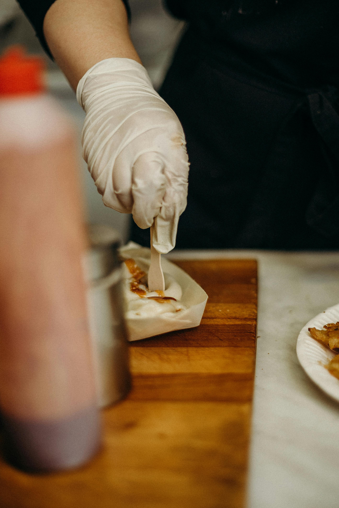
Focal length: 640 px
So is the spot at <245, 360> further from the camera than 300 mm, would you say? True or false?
true
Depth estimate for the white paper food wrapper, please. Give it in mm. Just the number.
568
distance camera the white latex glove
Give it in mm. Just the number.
571
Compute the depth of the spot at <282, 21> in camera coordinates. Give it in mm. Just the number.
696
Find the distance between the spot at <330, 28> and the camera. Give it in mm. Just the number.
686
